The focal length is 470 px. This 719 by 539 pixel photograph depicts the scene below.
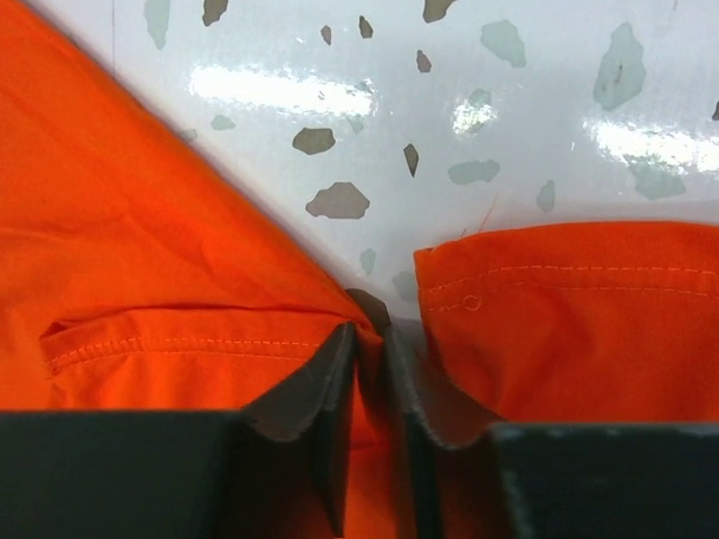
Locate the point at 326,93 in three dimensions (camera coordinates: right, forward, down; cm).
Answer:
(-1.0, 14.1, -5.3)

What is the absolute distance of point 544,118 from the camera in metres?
0.124

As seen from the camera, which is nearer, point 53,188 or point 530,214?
point 530,214

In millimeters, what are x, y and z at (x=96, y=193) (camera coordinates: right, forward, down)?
(-96, 171, -28)

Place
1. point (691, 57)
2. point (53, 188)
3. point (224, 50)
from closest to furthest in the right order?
point (691, 57)
point (224, 50)
point (53, 188)

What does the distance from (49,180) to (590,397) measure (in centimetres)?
20.1

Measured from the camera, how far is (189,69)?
0.502ft

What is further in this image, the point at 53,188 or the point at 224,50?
the point at 53,188

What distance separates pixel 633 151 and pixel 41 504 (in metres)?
0.136

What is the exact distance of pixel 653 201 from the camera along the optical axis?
12.0 centimetres

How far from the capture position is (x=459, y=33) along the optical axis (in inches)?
4.94

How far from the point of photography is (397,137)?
0.137m

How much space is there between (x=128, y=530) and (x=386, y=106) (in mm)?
127

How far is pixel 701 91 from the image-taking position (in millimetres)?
111

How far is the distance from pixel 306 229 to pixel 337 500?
0.284 feet

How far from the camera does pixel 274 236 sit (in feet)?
0.497

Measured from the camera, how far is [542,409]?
0.135 metres

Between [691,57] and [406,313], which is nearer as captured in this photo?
[691,57]

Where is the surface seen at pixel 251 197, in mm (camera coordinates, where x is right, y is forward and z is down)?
(-36, 157, -24)

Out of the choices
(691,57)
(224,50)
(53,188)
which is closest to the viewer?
(691,57)

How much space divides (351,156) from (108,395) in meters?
0.139

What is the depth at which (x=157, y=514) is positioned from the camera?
0.097ft

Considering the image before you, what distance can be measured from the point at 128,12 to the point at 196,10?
0.027 metres
